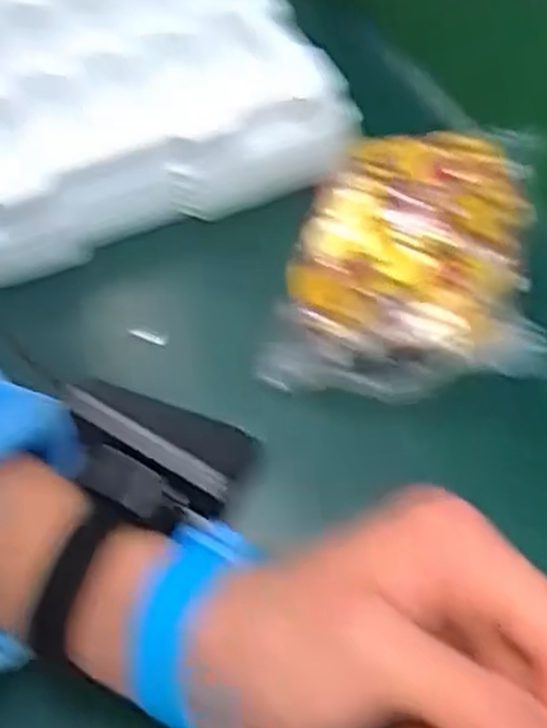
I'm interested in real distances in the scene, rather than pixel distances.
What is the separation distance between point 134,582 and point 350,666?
77mm

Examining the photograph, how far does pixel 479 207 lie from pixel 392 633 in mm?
241

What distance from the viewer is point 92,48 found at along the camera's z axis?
0.48 meters

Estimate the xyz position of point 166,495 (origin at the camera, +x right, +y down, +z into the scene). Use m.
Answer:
(-0.036, 0.044, 0.296)

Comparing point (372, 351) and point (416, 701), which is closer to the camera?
point (416, 701)

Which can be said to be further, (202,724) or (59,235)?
(59,235)

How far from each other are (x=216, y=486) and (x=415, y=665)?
0.09 metres

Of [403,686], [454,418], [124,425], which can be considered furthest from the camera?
[454,418]

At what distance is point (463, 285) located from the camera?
38.8 cm

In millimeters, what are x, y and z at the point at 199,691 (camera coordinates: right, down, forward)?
(-22, 94, 262)

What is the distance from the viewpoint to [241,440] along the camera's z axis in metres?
0.31

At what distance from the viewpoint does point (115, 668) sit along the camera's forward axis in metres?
0.28

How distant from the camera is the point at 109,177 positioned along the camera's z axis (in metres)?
0.44

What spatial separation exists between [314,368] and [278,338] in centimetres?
2.4

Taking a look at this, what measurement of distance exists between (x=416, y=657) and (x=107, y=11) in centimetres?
43.2

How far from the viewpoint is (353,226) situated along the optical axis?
16.35 inches

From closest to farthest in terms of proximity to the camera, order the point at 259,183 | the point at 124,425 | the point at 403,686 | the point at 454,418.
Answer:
the point at 403,686 → the point at 124,425 → the point at 454,418 → the point at 259,183

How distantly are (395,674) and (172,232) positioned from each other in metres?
0.30

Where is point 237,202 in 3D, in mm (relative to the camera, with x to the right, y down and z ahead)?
(-20, -88, 472)

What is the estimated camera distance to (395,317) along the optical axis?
0.39m

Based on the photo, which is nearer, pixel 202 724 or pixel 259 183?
pixel 202 724

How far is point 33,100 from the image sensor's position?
478 mm

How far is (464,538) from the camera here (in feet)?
0.84
